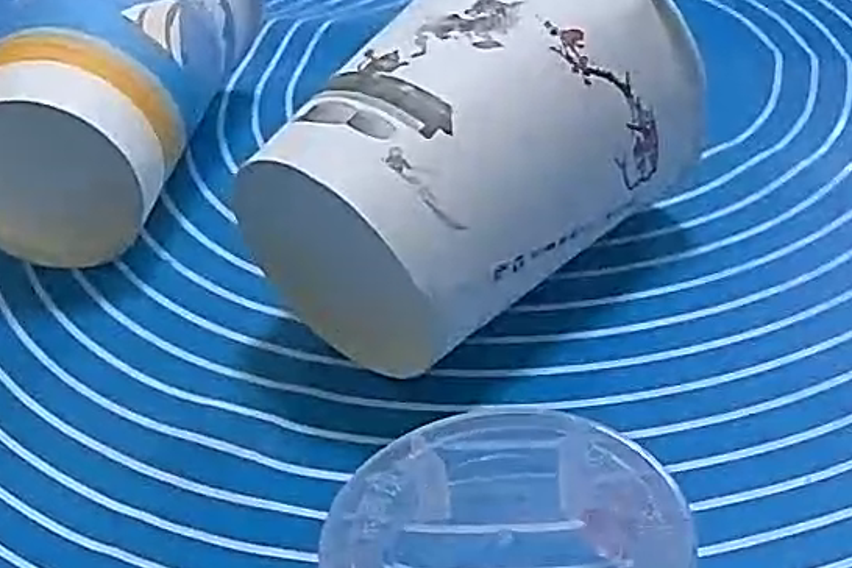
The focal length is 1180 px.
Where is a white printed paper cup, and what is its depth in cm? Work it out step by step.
Position in the image: (526, 102)
Edges: (372, 41), (578, 252)
Apparent size = √((578 − 372)² + (252 − 41)²) = 295 px
Physical size ≈ 5.6 cm
Distance = focal length × physical size / apparent size = 1180 × 5.6 / 295 = 22.4 cm
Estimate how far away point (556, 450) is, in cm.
13.9
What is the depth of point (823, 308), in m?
0.233
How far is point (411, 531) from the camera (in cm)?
13.2
